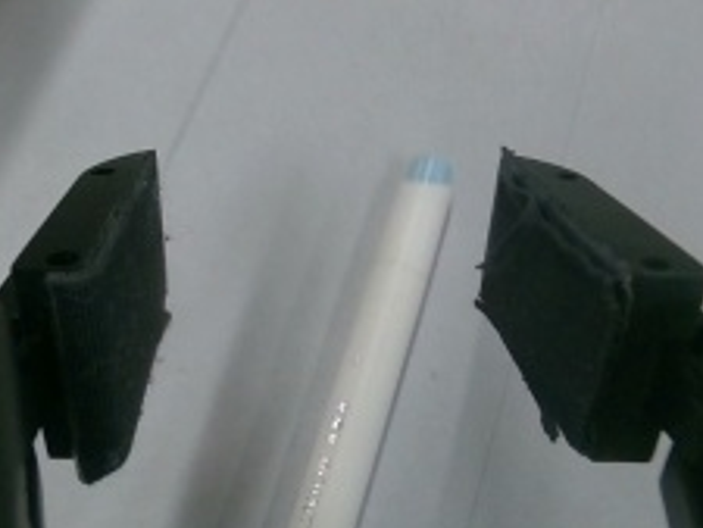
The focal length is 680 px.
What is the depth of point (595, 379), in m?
0.084
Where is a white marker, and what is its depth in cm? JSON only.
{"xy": [323, 520], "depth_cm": 13.3}
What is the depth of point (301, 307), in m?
0.156
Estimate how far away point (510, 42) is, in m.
0.180
